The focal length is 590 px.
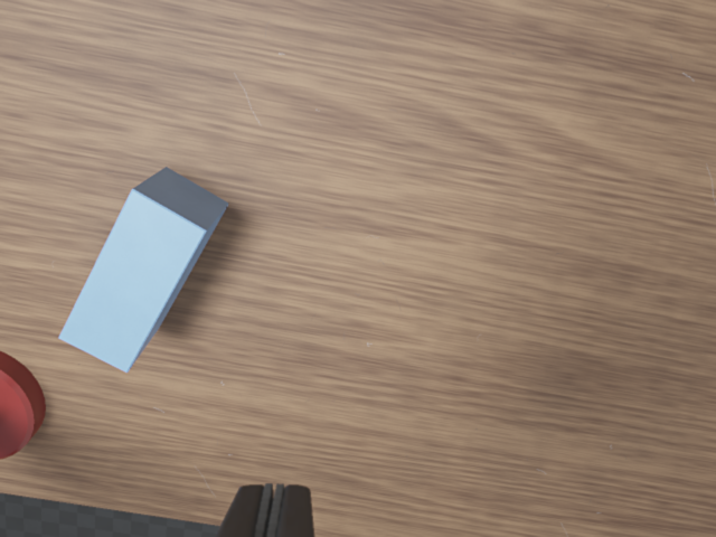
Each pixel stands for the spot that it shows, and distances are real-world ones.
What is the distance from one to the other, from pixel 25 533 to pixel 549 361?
1757mm

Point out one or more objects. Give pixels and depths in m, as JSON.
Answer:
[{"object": "box", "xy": [142, 267], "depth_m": 0.338}]

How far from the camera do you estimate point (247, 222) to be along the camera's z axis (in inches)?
15.35

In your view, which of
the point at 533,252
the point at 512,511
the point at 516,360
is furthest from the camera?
the point at 512,511

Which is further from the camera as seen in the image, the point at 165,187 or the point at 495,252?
the point at 495,252

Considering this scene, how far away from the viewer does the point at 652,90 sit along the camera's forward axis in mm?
356

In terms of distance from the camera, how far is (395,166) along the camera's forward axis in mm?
375

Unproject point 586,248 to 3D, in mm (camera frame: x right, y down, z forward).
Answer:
(152, -13, 393)

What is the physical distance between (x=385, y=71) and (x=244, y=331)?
0.658ft

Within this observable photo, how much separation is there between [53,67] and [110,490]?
32.2 centimetres

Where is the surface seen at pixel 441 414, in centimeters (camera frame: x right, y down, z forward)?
(6.2, 10.9, 44.3)

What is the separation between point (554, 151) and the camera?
370 mm

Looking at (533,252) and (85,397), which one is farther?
(85,397)

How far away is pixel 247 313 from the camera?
0.415 meters

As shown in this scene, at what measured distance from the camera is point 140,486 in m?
0.472

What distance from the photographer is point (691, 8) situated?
0.339 meters

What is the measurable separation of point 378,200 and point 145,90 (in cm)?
15.8

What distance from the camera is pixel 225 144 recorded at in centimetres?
37.1
